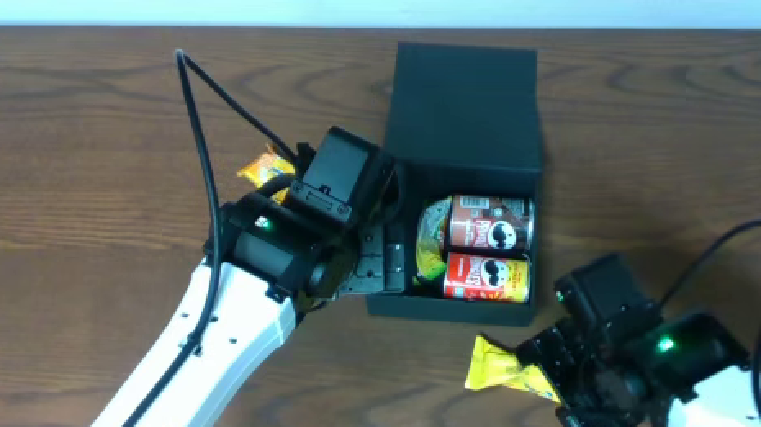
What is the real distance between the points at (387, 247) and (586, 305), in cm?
18.8
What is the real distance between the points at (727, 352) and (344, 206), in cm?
28.7
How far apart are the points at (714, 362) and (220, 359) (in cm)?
32.9
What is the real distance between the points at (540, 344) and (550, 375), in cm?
4.0
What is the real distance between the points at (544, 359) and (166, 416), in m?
0.374
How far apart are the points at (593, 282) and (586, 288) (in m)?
0.011
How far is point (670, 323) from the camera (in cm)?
54.5
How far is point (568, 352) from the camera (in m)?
0.704
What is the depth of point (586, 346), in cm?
71.2
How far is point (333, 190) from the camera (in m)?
0.536
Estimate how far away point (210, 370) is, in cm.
44.0
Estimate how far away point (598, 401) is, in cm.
64.7
